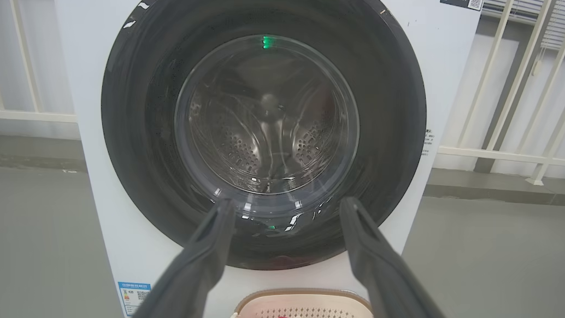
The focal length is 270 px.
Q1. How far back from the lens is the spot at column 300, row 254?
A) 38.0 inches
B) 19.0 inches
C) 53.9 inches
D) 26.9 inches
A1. B) 19.0 inches

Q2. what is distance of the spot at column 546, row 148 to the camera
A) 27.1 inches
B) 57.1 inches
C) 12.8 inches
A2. B) 57.1 inches

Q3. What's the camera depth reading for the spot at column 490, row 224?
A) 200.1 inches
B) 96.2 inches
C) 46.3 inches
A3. C) 46.3 inches

